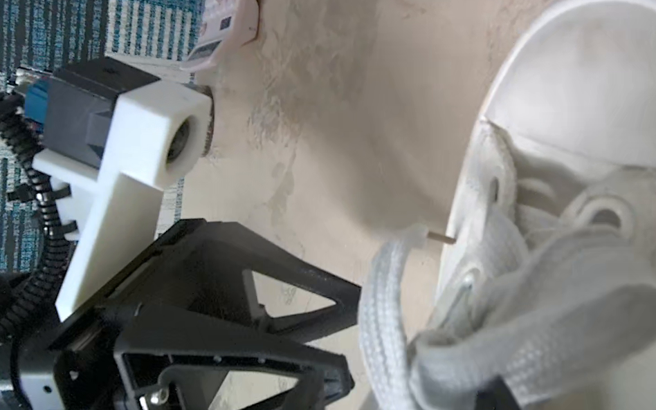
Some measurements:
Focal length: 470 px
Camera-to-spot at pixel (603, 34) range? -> 10.3 cm
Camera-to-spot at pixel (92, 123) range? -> 17.1 cm
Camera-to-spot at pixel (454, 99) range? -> 22.1 cm
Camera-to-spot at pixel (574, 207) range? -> 11.0 cm
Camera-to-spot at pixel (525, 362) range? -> 9.5 cm
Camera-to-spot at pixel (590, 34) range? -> 10.6 cm
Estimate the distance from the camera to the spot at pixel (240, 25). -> 43.6 cm
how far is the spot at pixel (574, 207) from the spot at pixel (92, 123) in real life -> 15.5 cm
